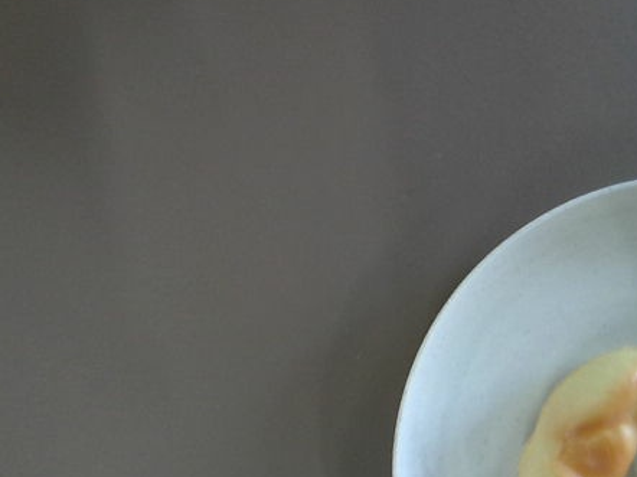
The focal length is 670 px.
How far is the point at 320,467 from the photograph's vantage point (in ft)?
0.859

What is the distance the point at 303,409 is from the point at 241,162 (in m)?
0.102

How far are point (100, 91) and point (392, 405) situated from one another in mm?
171

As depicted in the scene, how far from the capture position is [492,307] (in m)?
0.252

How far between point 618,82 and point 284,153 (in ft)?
0.431

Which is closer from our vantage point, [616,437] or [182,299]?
[616,437]

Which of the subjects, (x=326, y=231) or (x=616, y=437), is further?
(x=326, y=231)

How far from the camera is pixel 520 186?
26.6cm

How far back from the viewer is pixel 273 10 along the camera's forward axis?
0.270 m

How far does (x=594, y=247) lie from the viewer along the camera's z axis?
0.839ft

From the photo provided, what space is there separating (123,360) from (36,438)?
48 mm

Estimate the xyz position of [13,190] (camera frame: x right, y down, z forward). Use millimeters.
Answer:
(-123, -19, 267)

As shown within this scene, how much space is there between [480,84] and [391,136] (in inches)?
1.56

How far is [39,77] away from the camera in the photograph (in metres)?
0.269

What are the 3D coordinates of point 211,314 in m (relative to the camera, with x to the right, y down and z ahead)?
(-0.043, 0.030, 0.265)

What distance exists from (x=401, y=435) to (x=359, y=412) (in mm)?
26

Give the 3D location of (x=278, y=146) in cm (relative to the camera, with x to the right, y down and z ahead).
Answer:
(-1.6, -3.6, 26.7)

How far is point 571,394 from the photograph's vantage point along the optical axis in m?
0.243

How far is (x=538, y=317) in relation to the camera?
258 millimetres

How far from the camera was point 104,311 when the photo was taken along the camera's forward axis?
26.5cm

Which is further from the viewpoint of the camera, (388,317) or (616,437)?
(388,317)
